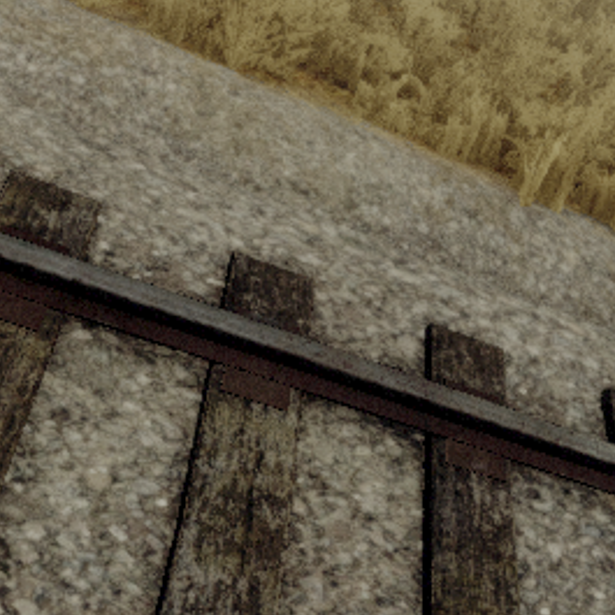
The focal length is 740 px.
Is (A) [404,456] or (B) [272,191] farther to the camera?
(B) [272,191]

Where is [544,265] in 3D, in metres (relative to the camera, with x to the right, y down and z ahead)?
(1.35, -0.26, 4.43)

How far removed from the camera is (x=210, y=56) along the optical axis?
4577 mm

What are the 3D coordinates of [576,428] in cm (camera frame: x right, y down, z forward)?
(125, 55, 367)

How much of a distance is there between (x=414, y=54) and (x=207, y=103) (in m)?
2.19

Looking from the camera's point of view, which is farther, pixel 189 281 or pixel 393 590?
pixel 189 281

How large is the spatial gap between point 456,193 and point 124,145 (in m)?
1.99

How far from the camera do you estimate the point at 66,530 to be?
95.2 inches

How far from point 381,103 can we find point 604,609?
3.40 meters

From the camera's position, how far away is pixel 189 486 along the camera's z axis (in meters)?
2.63

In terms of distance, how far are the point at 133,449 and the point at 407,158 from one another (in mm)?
2559

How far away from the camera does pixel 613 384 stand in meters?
3.94

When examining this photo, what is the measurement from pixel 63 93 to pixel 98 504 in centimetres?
205

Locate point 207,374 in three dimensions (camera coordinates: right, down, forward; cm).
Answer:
(-40, 25, 290)

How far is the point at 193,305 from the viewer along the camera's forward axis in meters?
2.78

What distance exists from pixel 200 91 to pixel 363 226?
1.15m

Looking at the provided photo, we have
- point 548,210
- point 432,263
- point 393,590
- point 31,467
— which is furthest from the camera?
point 548,210

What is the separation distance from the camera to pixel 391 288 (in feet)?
11.8

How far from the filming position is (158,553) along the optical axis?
2523mm

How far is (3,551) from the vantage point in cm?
231

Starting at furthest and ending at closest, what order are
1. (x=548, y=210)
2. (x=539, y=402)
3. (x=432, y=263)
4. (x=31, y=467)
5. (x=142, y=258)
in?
1. (x=548, y=210)
2. (x=432, y=263)
3. (x=539, y=402)
4. (x=142, y=258)
5. (x=31, y=467)

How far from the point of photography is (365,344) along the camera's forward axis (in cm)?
335

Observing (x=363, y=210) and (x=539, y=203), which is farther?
(x=539, y=203)
